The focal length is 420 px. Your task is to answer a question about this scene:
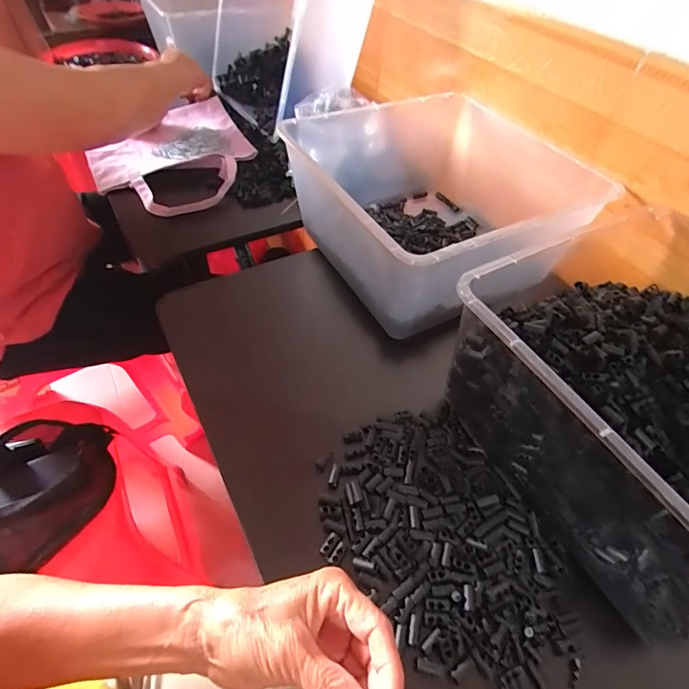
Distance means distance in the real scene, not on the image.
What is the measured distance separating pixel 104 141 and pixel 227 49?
20.73 inches

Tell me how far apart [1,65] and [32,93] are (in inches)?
1.42

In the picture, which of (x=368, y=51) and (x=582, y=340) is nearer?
(x=582, y=340)

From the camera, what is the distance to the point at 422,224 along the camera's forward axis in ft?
1.990

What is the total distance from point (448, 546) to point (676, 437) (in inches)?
8.37

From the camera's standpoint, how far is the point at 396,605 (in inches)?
12.23

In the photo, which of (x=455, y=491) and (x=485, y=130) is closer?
(x=455, y=491)

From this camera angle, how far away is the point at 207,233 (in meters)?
0.708

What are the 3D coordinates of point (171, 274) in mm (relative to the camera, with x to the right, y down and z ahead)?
(-284, -114, 686)

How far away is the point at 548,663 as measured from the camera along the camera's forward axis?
0.303 meters

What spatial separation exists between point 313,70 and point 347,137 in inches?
12.34

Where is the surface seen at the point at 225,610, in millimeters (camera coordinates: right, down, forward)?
(-69, 155, 244)

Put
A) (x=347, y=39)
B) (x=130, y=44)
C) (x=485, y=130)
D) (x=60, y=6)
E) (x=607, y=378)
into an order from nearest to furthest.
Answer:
(x=607, y=378) < (x=485, y=130) < (x=347, y=39) < (x=130, y=44) < (x=60, y=6)

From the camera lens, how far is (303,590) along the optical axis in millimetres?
250

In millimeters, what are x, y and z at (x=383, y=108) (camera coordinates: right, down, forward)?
(55, -332, 587)

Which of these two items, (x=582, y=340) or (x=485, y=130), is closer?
(x=582, y=340)

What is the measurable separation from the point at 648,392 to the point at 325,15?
2.562 feet

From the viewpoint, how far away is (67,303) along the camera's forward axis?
2.221ft

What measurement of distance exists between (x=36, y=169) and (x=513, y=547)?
0.735 meters

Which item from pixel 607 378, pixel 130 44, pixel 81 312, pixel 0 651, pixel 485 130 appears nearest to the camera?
pixel 0 651

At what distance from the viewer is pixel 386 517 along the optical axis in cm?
35.1

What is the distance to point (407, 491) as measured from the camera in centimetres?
36.7

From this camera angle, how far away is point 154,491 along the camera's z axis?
1.075 meters
